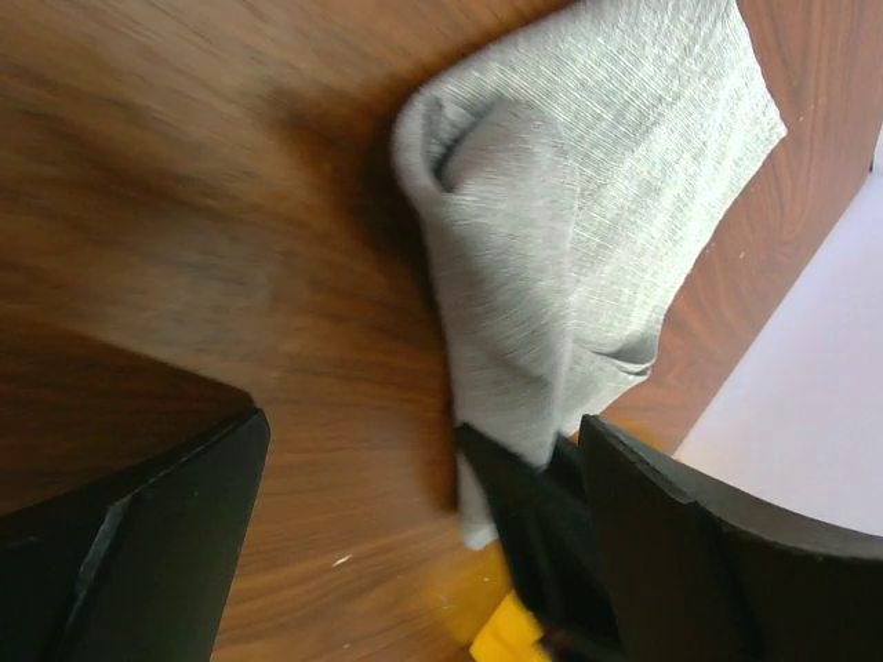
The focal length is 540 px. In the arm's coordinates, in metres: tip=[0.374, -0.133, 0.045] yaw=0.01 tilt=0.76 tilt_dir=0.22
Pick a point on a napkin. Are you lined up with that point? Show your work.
Napkin: at (592, 233)
Spot straight below the gripper: (349, 362)
Error right in the picture ≈ 0.122 m
Error up in the picture ≈ 0.001 m
Picture right, in the arm's axes = (cos(yaw), sin(yaw)) = (cos(0.01), sin(0.01)) = (1.000, 0.010)
Picture up, in the arm's axes = (-sin(yaw), cos(yaw)) = (-0.010, 1.000)
Move = error right × picture right + error up × picture up = 0.122 × (1.000, 0.010) + 0.001 × (-0.010, 1.000) = (0.122, 0.002) m
New position = tip + move = (0.374, -0.133) + (0.122, 0.002) = (0.496, -0.131) m
Length of the move = √(0.122² + 0.002²) = 0.122 m
Lined up (within 0.02 m)? 0.122 ≥ 0.02, so no
